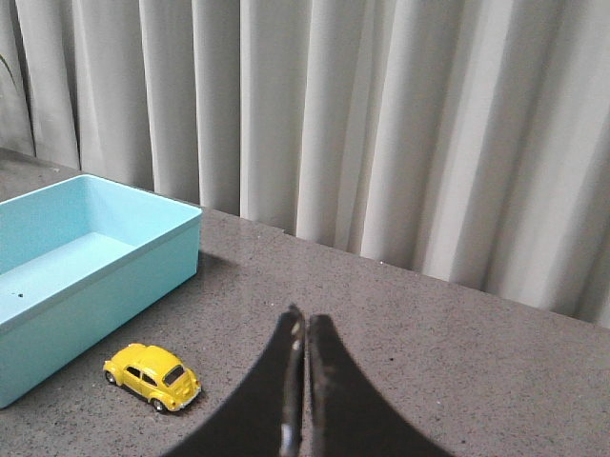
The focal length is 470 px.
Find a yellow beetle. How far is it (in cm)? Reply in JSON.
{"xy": [149, 370], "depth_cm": 47.3}
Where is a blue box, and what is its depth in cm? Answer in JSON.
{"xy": [93, 248], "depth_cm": 74.1}
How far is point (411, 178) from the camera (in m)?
0.700
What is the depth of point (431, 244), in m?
0.730
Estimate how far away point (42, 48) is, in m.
0.935
